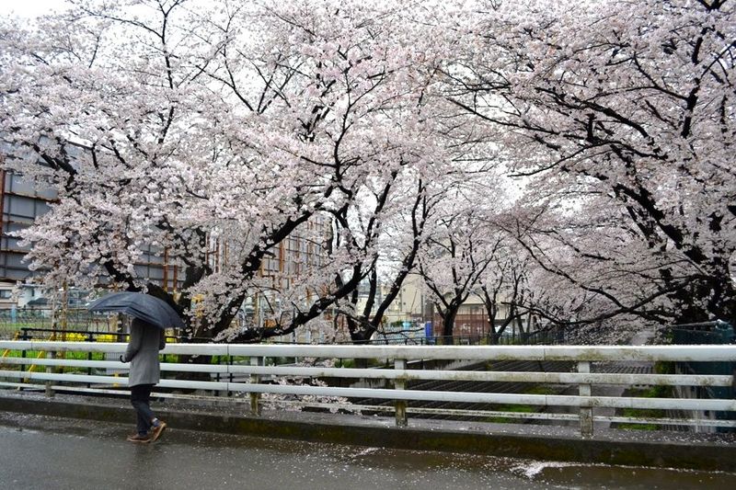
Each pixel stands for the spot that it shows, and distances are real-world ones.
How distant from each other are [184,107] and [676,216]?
1098 centimetres

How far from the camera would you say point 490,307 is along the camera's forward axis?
3133cm

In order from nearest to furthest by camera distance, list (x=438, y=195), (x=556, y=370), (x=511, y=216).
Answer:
1. (x=511, y=216)
2. (x=438, y=195)
3. (x=556, y=370)

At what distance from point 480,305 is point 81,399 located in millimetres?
66270

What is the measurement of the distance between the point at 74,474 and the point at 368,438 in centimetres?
297

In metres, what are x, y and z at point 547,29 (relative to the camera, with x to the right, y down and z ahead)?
(3.11, -3.73, 9.88)

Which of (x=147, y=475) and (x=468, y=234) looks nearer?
(x=147, y=475)

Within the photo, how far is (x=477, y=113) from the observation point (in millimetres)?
11266

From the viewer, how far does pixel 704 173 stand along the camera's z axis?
353 inches

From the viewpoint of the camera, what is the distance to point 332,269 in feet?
47.8

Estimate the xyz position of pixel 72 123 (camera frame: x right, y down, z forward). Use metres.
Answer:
(-6.55, -2.69, 12.64)

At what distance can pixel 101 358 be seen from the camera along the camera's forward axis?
1667cm

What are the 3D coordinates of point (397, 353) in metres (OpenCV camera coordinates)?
(0.33, 1.20, 6.30)

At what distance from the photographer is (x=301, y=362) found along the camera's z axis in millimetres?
14125

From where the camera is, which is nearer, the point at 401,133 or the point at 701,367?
the point at 701,367

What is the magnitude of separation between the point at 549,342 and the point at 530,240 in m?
21.3

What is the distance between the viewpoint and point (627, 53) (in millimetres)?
9859

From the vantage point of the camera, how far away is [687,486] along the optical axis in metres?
4.71

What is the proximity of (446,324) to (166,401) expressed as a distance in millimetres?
17695

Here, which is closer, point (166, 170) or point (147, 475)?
point (147, 475)

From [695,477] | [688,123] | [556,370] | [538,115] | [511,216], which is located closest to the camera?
[695,477]

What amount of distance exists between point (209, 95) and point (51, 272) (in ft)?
18.3

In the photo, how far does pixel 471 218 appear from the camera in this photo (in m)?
20.1
